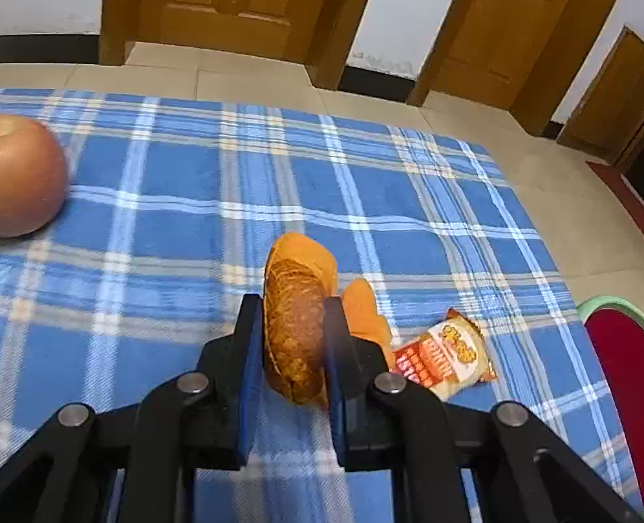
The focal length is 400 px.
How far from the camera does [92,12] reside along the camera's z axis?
1027 millimetres

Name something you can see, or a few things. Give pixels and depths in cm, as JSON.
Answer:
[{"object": "curled orange peel", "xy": [296, 334], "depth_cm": 10.6}, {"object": "glossy snack packet", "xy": [445, 353], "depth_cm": 19.5}, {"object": "desk", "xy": [173, 231], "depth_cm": 21.5}]

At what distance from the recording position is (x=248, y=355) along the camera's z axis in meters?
0.088

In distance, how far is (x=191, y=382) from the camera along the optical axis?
0.076 m

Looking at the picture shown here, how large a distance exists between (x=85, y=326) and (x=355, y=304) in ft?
0.416

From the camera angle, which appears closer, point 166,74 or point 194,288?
point 194,288

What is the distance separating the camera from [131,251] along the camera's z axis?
0.652 feet

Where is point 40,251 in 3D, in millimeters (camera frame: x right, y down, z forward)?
(-151, 0, 176)

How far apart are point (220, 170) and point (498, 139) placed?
186.2 cm

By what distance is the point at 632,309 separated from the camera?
33.7 cm

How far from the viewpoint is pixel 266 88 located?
1405mm

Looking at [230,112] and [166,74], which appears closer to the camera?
[230,112]

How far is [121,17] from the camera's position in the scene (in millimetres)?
1152

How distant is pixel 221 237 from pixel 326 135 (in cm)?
14.4

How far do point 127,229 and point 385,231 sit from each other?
6.45 inches

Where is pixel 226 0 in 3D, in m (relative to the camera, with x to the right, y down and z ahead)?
(-0.378, -1.040, 1.319)

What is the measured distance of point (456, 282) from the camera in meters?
0.257

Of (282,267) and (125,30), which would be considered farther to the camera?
(125,30)
